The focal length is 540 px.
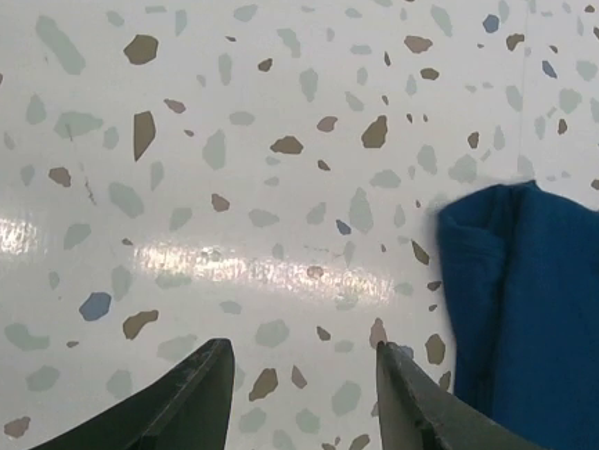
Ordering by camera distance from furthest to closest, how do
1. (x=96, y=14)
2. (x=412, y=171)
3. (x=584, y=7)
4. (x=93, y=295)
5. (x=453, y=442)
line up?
(x=584, y=7)
(x=412, y=171)
(x=96, y=14)
(x=93, y=295)
(x=453, y=442)

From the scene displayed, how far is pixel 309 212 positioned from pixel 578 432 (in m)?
0.232

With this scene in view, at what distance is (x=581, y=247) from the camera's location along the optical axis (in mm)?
354

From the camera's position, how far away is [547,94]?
15.23 inches

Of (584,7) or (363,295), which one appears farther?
(584,7)

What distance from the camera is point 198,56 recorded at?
304mm

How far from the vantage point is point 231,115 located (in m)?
0.306

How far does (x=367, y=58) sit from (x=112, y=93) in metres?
0.152

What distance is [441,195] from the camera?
34.4 cm

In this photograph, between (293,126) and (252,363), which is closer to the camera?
(252,363)

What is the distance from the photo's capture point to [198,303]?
285 mm

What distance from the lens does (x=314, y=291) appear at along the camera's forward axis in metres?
0.307

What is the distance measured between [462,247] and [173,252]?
17.4 centimetres

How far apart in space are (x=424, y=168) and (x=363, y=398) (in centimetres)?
14.8

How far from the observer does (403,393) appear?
0.100m

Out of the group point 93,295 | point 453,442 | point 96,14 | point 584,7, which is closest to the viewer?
point 453,442

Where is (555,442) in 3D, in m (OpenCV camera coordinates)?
(0.166, 0.140, 0.329)

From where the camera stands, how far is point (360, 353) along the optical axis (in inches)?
12.23

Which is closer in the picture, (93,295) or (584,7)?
(93,295)

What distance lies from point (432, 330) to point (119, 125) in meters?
0.214

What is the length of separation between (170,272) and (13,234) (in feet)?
0.244

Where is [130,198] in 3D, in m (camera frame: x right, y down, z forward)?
(-0.086, -0.013, 0.281)

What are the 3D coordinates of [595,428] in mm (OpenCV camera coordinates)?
(199, 137, 341)
